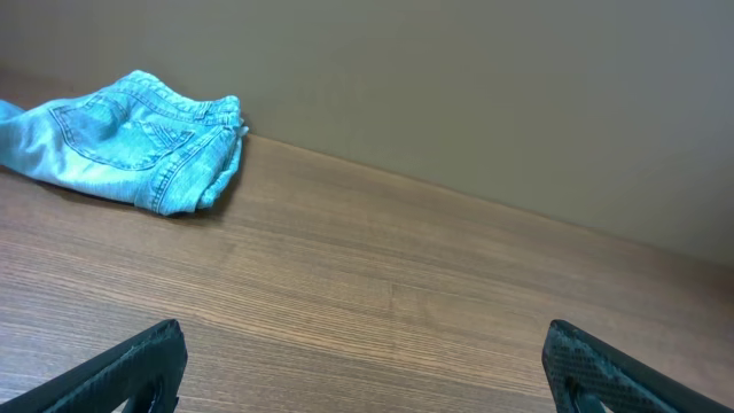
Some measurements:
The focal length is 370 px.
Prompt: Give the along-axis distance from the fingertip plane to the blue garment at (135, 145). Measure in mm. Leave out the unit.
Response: 341

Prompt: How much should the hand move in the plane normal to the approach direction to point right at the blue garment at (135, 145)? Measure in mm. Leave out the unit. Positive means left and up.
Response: +267, -50

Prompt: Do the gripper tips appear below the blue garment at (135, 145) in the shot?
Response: yes

